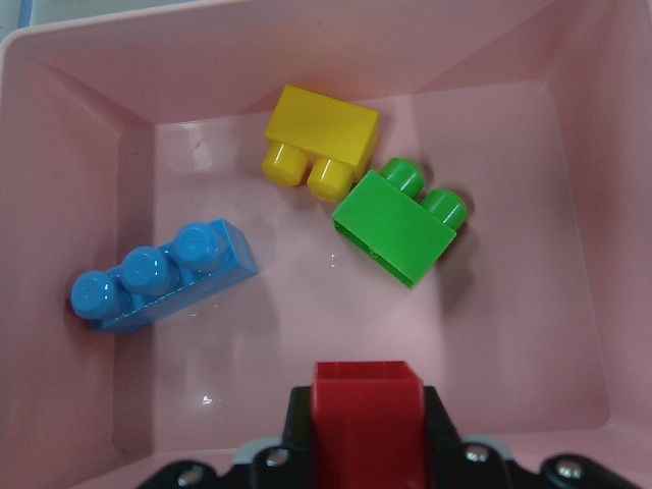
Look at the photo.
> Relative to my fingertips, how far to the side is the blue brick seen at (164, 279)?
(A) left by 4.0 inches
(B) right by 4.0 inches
A
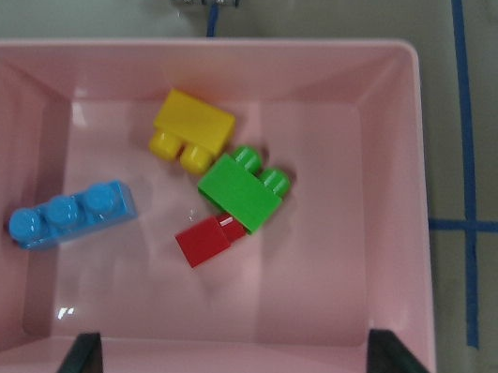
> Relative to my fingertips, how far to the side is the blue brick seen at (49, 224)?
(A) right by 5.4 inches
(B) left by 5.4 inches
B
